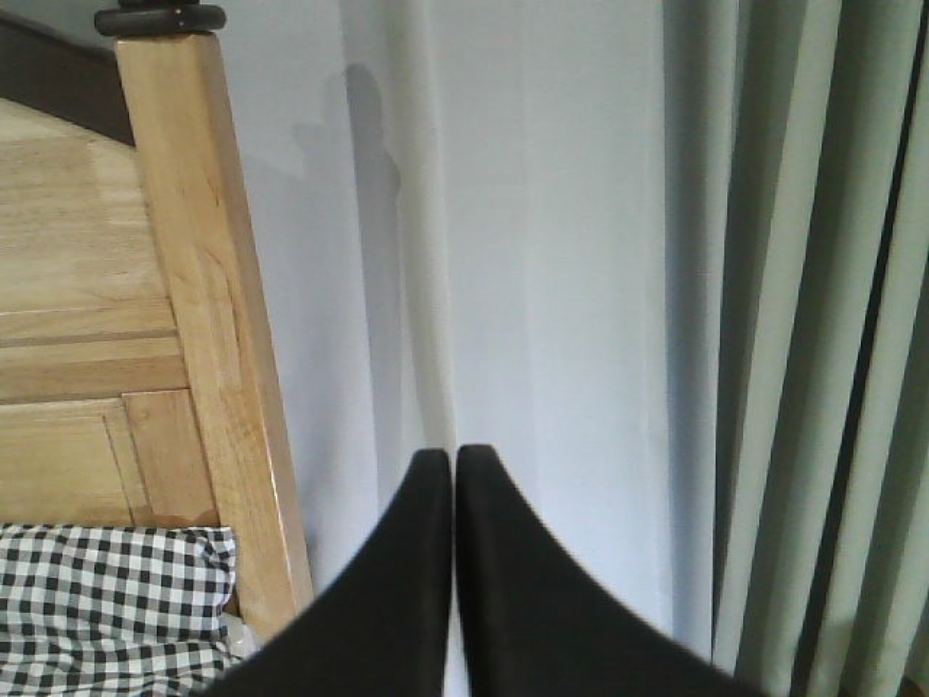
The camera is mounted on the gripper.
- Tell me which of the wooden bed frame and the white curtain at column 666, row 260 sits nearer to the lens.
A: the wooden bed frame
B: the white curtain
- A
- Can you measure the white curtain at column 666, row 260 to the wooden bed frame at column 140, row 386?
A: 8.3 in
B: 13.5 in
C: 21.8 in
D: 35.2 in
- C
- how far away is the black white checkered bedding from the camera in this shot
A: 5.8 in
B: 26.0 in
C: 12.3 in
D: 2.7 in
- B
